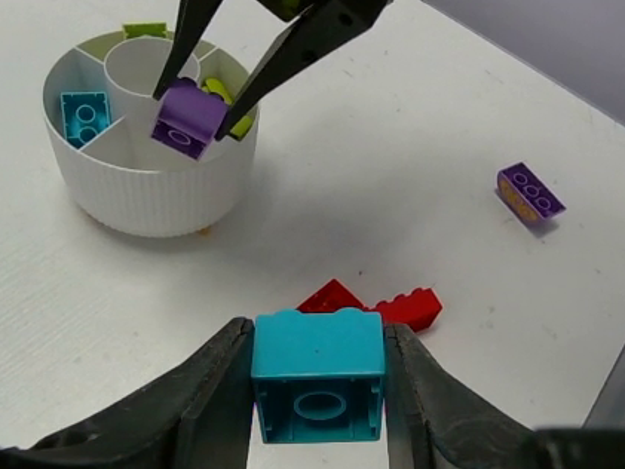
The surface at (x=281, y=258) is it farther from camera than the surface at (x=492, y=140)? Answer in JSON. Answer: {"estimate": false}
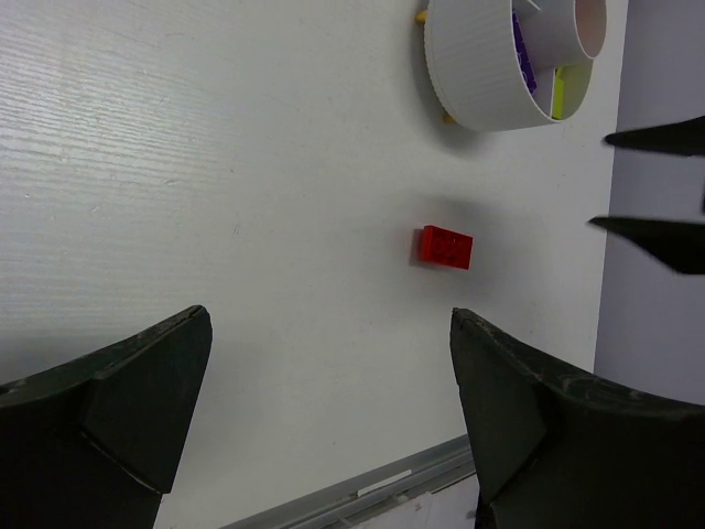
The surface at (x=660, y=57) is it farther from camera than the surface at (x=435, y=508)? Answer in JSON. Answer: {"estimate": true}
